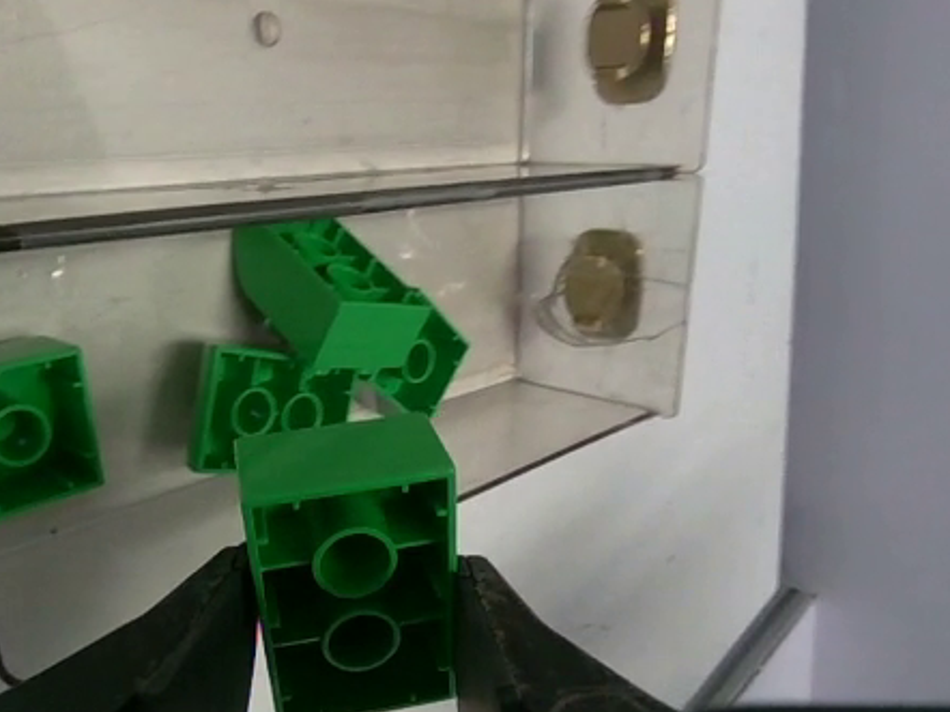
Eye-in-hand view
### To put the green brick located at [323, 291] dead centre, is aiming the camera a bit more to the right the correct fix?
no

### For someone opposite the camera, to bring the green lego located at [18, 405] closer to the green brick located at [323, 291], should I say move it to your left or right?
left

